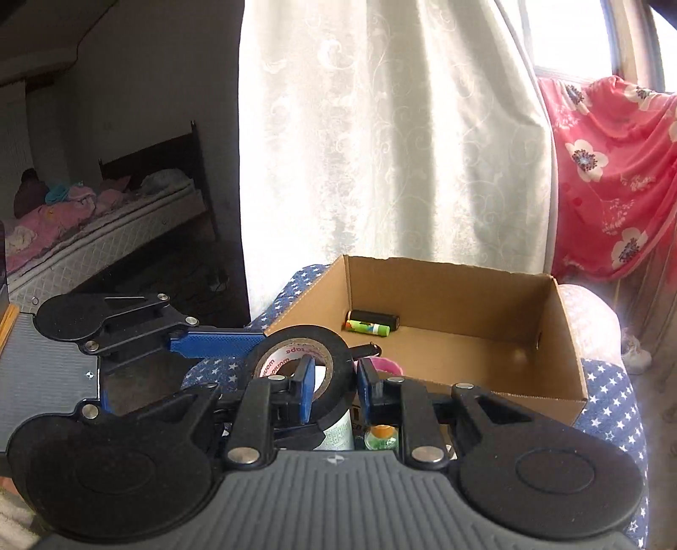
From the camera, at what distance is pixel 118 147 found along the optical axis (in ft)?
7.541

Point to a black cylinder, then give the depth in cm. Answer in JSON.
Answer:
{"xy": [374, 316], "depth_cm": 46.9}

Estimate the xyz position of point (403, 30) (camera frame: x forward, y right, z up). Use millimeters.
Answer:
(670, 191, 743)

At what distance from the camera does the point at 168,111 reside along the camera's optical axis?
195.7cm

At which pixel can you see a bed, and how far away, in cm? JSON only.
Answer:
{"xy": [101, 229], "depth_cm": 144.1}

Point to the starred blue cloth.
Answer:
(609,377)

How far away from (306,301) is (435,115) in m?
0.750

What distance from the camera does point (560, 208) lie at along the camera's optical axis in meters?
1.109

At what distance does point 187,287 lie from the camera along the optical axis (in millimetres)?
1709

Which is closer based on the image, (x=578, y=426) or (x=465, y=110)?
(x=578, y=426)

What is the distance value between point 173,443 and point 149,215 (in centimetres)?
210.6

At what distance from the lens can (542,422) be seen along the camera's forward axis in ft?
0.205

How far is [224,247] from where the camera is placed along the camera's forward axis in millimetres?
2159

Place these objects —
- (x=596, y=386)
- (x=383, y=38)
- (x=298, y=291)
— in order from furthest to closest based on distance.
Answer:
1. (x=383, y=38)
2. (x=298, y=291)
3. (x=596, y=386)

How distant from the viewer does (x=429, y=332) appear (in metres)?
0.448

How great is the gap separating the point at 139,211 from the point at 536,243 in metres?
2.113

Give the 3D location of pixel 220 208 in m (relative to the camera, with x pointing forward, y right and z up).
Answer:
(2.159, -0.850, 0.588)

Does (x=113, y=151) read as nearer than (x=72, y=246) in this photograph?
No

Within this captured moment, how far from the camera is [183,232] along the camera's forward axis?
6.906 ft

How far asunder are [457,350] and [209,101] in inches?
88.88
